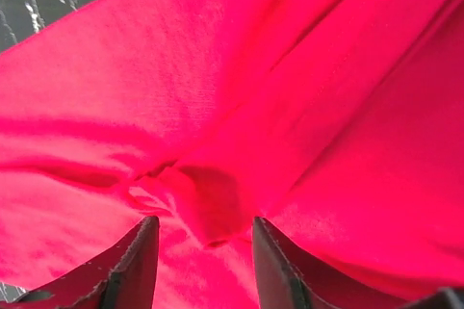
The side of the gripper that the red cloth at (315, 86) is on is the right.
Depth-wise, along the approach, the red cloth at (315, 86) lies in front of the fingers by 41 mm.
